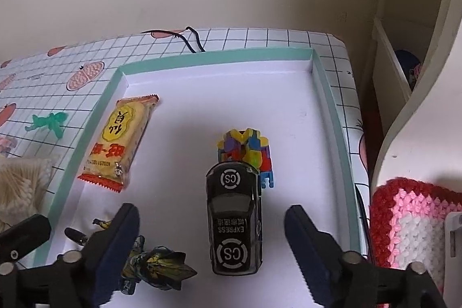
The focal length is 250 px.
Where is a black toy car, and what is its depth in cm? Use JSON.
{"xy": [233, 219], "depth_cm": 13.2}
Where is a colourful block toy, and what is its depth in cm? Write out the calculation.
Pixel: (246, 146)
Edge pixels: (217, 160), (270, 157)
Size in pixels = √((270 − 217)² + (160 − 157)²) = 53 px
Physical size ≈ 3.8 cm
Depth = focal length × physical size / size in pixels = 250 × 3.8 / 53 = 17.9 cm
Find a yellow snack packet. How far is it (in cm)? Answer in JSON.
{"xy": [120, 142], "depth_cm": 20.9}
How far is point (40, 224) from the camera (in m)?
0.12
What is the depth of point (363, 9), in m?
0.32
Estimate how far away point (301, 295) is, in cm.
13.2
